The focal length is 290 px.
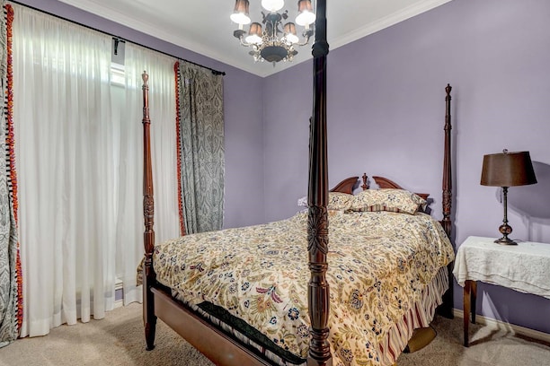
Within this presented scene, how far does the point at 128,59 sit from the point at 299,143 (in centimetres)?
221

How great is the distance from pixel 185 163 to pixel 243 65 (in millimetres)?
1749

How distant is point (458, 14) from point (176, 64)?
287cm

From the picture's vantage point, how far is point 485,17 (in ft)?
8.14

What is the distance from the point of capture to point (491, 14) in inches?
96.7

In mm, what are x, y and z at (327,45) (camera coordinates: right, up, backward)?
(176, 461, -962)

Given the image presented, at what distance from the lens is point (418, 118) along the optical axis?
2.86m

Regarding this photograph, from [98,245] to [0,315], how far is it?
2.56ft

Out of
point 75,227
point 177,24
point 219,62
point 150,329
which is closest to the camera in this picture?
point 150,329

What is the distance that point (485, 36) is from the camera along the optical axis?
2.48 meters

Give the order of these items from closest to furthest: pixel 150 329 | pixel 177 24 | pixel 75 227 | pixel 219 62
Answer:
1. pixel 150 329
2. pixel 75 227
3. pixel 177 24
4. pixel 219 62

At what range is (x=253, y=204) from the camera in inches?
168

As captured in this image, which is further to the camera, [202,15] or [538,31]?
[202,15]

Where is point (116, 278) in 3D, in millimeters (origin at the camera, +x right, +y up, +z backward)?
(-1570, -947, -2822)

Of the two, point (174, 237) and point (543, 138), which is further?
point (174, 237)

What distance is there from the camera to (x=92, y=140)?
2642 mm

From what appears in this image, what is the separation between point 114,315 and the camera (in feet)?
8.62

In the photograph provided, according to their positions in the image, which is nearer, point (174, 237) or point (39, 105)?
point (39, 105)

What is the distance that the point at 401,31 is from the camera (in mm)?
2982

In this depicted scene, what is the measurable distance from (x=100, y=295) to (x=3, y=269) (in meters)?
0.74

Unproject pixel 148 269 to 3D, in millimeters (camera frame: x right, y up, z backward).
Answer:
(-902, -620, -2041)

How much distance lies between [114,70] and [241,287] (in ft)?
8.66

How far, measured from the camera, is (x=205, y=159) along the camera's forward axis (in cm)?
351
